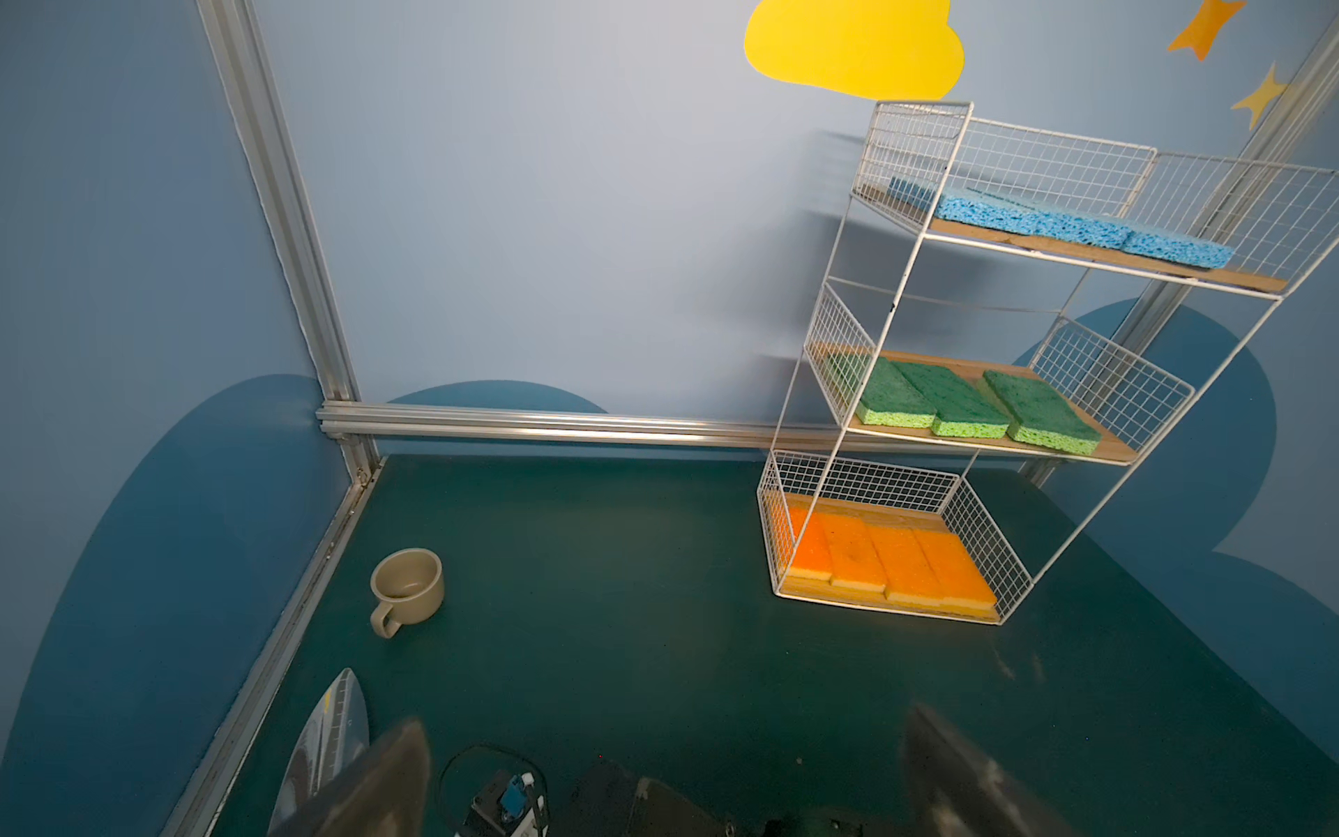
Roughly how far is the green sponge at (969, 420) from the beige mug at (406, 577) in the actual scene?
56.9cm
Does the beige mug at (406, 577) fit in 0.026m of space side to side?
nope
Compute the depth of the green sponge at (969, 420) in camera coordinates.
43.4cm
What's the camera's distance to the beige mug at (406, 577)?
48.2cm
